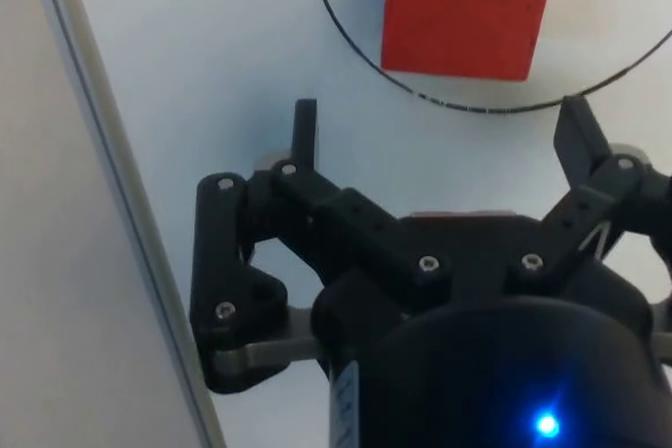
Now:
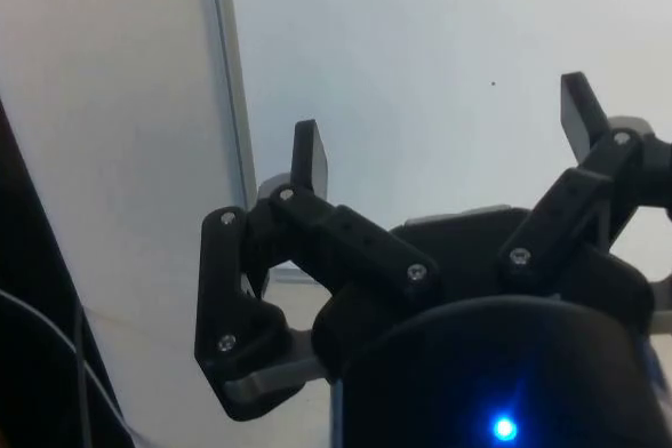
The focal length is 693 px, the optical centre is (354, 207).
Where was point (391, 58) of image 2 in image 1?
hidden
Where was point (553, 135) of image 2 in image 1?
hidden
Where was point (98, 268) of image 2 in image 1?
out of view
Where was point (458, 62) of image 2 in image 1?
hidden
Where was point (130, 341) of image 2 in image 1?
out of view
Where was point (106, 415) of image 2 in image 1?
out of view
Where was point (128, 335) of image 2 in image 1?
out of view
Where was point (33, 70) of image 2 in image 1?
out of view
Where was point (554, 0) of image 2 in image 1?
hidden
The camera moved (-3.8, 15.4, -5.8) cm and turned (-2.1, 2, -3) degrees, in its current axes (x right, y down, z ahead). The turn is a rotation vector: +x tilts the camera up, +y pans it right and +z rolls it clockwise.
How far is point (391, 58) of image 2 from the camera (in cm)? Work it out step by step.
Match in image 1: hidden, so can't triangulate
Depth ≈ 45.4 cm
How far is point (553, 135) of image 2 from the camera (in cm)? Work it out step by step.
Match in image 1: hidden, so can't triangulate
Depth ≈ 47.9 cm
